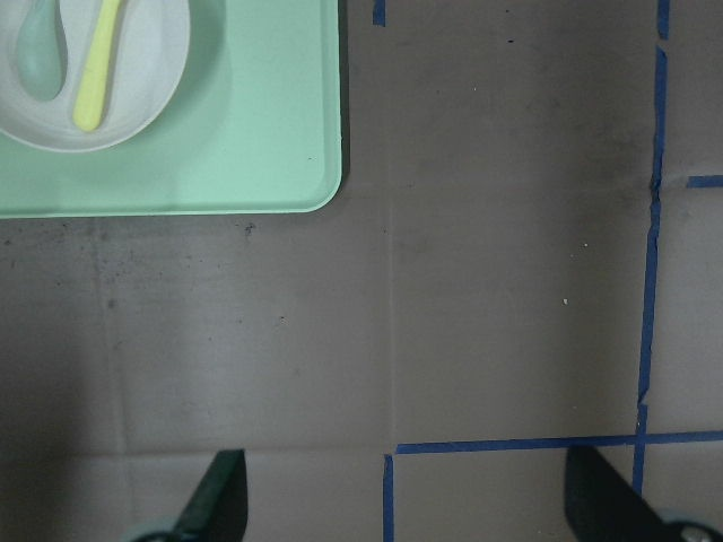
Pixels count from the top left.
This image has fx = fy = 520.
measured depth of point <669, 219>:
0.457 meters
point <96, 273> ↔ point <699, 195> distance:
0.526 meters
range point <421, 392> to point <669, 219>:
0.265 meters
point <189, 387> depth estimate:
0.470 meters
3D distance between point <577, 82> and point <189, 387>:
0.425 meters
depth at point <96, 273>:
0.450 meters
